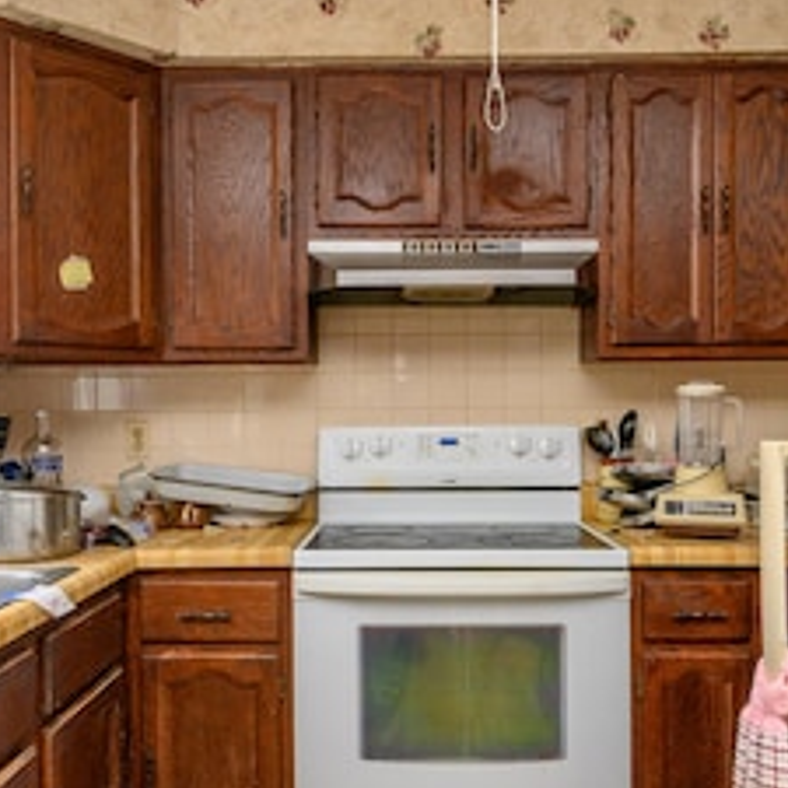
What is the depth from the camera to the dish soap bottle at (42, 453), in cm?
230.2
